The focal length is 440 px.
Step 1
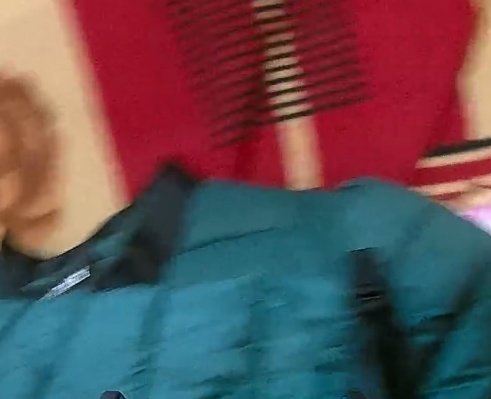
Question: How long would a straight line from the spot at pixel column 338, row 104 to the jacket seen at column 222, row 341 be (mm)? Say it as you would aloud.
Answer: One hundred sixty-six millimetres

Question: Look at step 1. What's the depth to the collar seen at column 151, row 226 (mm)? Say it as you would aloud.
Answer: Two hundred fifty-one millimetres

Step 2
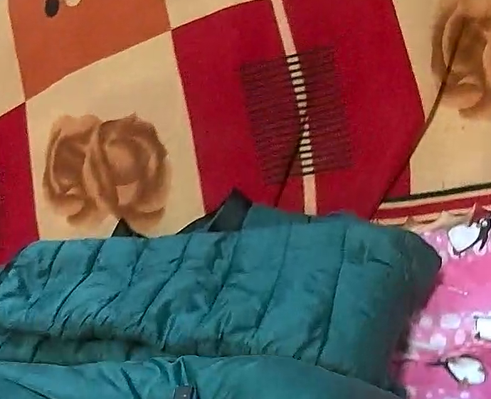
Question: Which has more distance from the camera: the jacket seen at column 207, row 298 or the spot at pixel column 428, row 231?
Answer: The spot at pixel column 428, row 231

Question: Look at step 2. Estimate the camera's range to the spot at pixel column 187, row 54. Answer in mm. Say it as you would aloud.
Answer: Five hundred one millimetres

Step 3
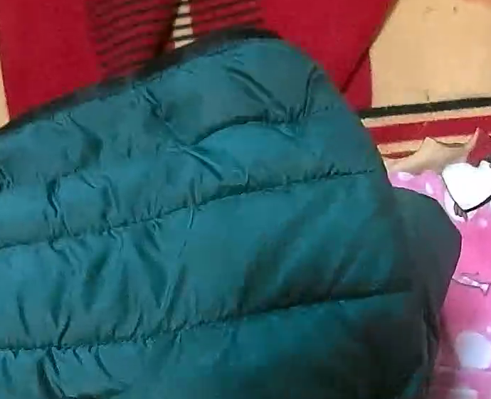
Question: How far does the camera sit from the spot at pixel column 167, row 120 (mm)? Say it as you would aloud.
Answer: One hundred eighty-three millimetres

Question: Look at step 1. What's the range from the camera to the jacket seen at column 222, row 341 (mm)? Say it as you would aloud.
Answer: One hundred fifty-seven millimetres

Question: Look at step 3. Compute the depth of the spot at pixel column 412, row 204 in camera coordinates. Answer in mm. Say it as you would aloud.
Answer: One hundred seventy-six millimetres

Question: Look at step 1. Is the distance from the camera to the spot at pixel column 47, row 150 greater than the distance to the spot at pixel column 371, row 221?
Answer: Yes

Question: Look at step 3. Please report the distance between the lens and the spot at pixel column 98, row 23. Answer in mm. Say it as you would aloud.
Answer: Two hundred fifty millimetres

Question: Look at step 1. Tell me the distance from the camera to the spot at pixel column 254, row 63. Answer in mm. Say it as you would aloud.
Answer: Two hundred sixty-seven millimetres

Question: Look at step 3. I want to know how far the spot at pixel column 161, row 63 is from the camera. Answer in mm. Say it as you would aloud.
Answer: Two hundred three millimetres

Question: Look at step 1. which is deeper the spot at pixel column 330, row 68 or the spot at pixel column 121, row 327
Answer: The spot at pixel column 330, row 68

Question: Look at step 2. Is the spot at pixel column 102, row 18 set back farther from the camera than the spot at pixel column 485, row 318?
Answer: Yes

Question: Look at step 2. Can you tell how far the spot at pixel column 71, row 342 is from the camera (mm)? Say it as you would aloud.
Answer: Three hundred thirty-five millimetres

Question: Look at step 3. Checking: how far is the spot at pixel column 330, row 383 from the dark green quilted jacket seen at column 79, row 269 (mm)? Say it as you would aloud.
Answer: Eighty-four millimetres

